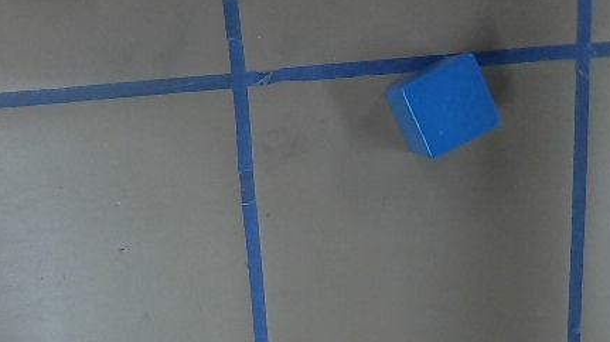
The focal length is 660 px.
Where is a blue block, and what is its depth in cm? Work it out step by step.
Position in the image: (442, 105)
Opposite edges: (401, 126), (486, 85)
Span in pixels = sqrt((486 - 401)**2 + (126 - 85)**2) = 94 px
True span ~ 5.7 cm
Distance = focal length * true span / span in pixels = 660 * 5.7 / 94 = 40.0 cm
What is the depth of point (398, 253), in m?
0.480
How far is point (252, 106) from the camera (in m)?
0.449
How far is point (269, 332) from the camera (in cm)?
49.0
